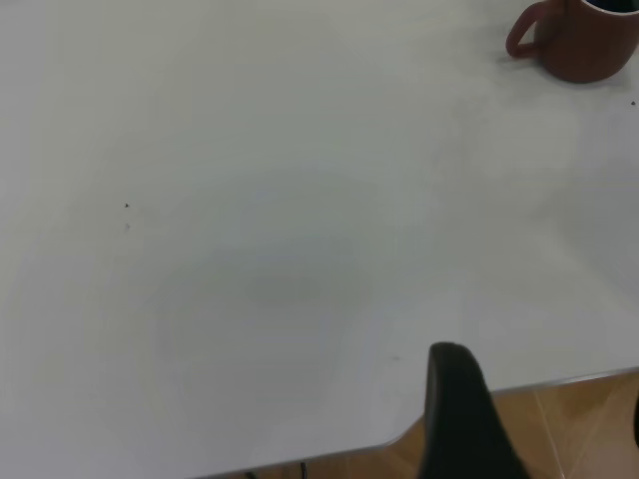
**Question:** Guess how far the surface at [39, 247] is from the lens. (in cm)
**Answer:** 51.8 centimeters

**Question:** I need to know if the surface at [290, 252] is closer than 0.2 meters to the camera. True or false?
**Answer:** false

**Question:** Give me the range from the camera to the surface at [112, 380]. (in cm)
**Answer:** 47.0 centimeters

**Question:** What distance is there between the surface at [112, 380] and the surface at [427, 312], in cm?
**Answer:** 25.1 centimeters

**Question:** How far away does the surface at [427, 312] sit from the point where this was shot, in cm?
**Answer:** 49.4 centimeters

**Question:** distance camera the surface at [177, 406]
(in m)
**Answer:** 0.461 meters

